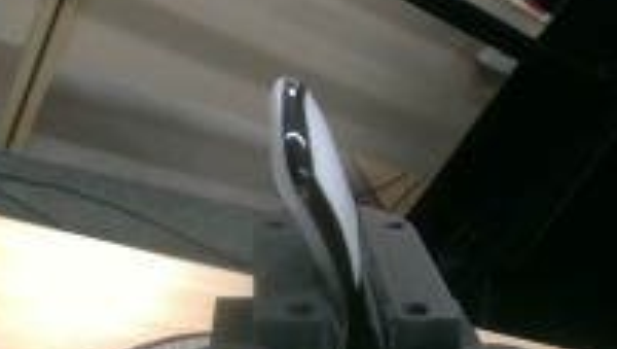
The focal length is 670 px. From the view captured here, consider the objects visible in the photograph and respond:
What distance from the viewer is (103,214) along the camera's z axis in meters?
1.413

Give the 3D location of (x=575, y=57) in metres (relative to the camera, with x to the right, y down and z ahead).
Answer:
(0.479, -0.209, 1.255)

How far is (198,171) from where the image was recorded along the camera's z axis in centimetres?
177.5

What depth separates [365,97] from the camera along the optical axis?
1649 millimetres

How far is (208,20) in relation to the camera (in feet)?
4.483

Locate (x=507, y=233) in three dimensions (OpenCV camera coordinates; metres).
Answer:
(0.404, 0.122, 1.391)

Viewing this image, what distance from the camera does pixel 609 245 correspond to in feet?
4.422

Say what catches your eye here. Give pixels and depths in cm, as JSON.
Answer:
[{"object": "spoon", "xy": [310, 168], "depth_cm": 8.6}]

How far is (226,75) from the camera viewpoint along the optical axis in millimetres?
1473

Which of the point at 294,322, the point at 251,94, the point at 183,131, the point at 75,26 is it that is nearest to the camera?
the point at 294,322

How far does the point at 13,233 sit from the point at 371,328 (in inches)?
9.38

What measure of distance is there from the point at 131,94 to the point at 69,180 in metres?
0.432

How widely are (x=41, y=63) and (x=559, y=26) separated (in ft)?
3.189

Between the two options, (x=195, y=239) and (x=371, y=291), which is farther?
(x=195, y=239)

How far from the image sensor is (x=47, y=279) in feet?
0.884

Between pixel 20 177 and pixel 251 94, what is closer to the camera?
pixel 20 177

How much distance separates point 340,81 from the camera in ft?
5.231

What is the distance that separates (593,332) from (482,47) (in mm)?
719
